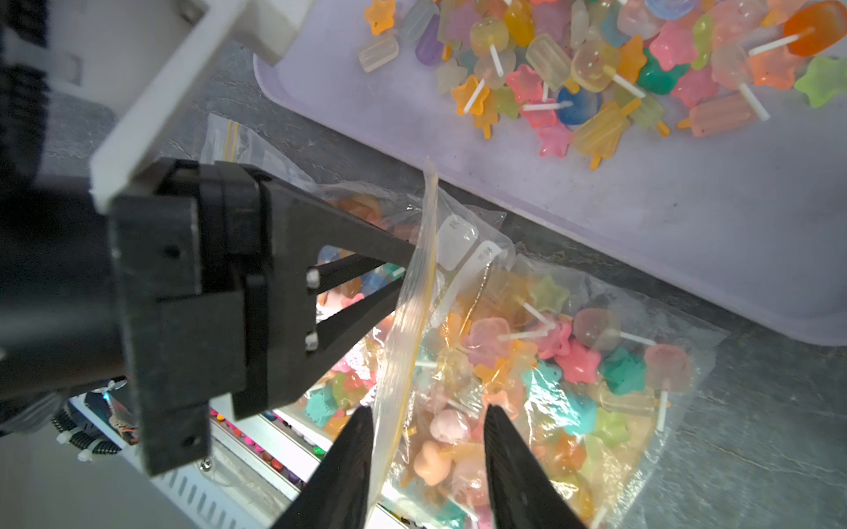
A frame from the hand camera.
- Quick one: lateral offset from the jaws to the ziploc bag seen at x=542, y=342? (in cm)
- right by 6.4 centimeters
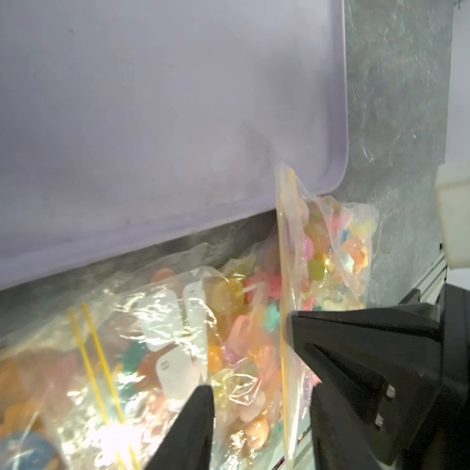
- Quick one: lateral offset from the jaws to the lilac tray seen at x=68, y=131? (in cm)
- left by 8.1 centimeters
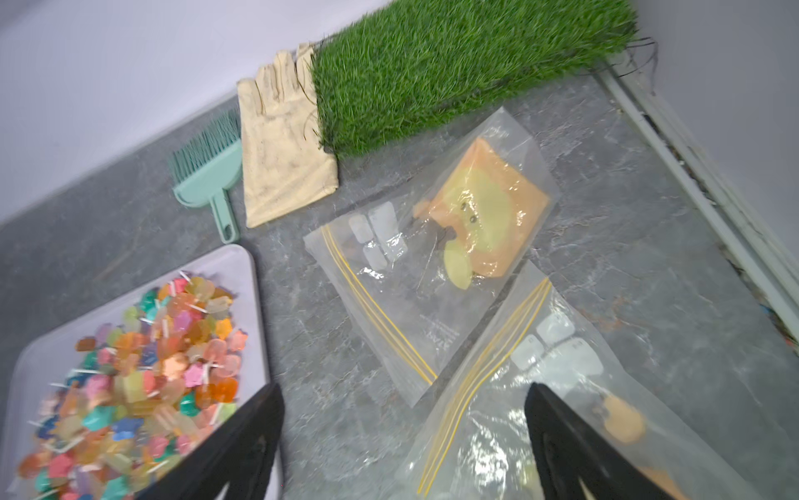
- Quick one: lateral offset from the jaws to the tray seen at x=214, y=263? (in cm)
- left by 25.1 centimeters
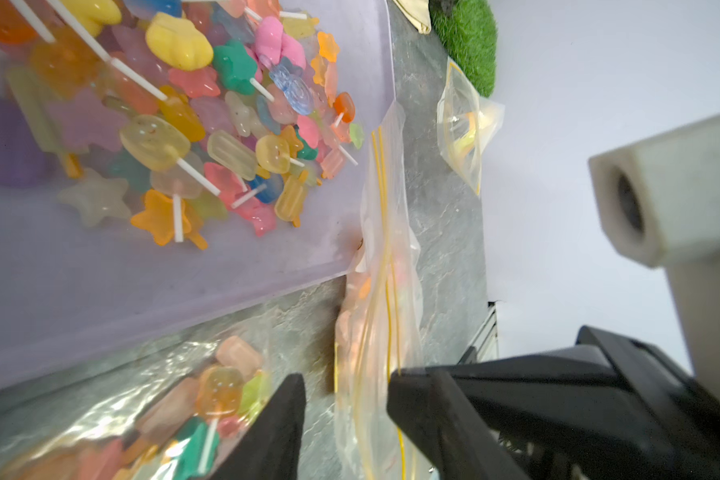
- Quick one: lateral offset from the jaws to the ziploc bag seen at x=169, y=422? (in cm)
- left by 8.7 centimeters
